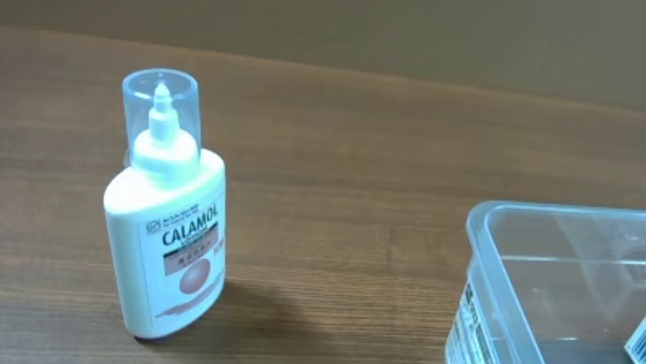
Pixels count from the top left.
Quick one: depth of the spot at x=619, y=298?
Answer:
Seen from the camera, the spot at x=619, y=298 lies at a depth of 28.3 cm.
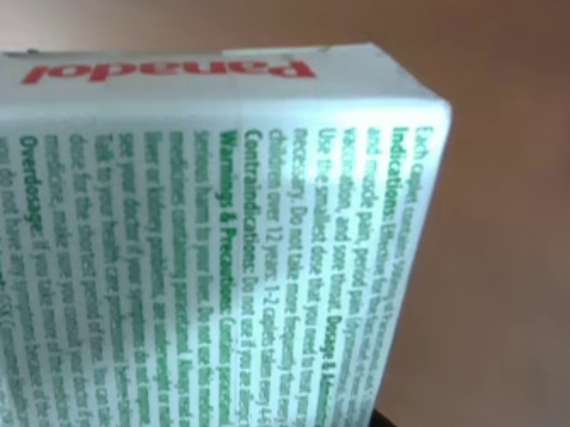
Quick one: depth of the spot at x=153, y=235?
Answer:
Seen from the camera, the spot at x=153, y=235 lies at a depth of 5.2 cm.
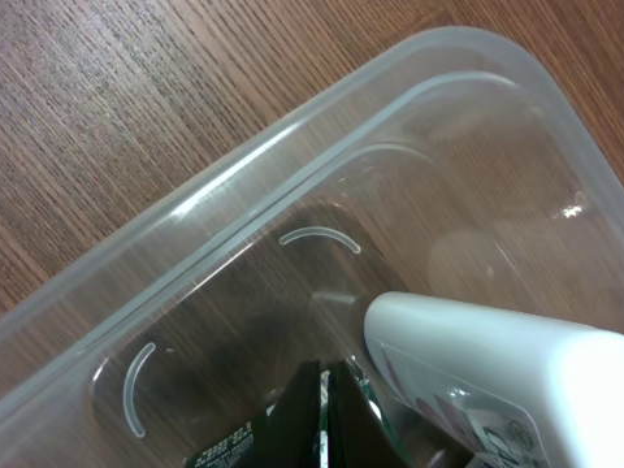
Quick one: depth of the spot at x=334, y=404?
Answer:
Seen from the camera, the spot at x=334, y=404 lies at a depth of 7.2 cm.
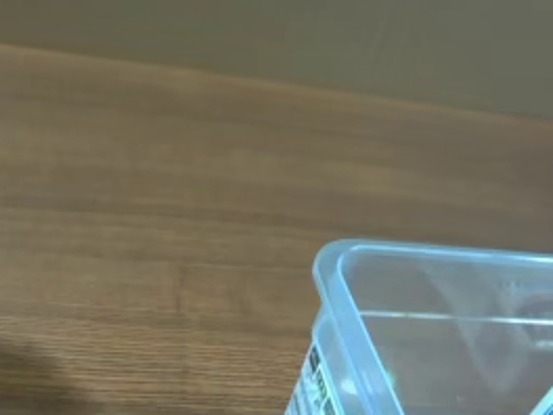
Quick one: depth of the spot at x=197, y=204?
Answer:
Seen from the camera, the spot at x=197, y=204 lies at a depth of 43.6 cm.
